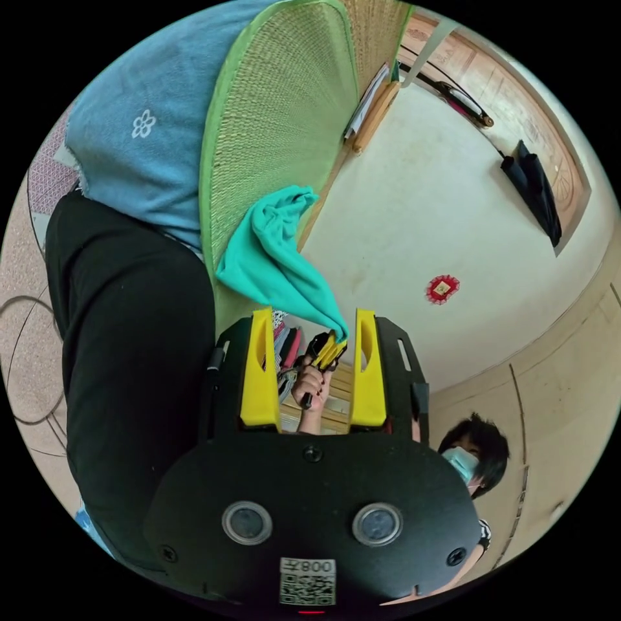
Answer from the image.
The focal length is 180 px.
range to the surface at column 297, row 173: 0.342 m
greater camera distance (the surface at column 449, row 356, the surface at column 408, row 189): the surface at column 449, row 356
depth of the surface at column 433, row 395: 2.306 m
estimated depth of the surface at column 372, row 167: 0.812 m
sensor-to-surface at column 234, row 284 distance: 0.221 m
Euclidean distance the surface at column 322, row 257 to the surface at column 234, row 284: 1.184 m
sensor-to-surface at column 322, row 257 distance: 1.323 m
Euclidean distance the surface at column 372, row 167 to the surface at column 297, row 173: 0.805 m
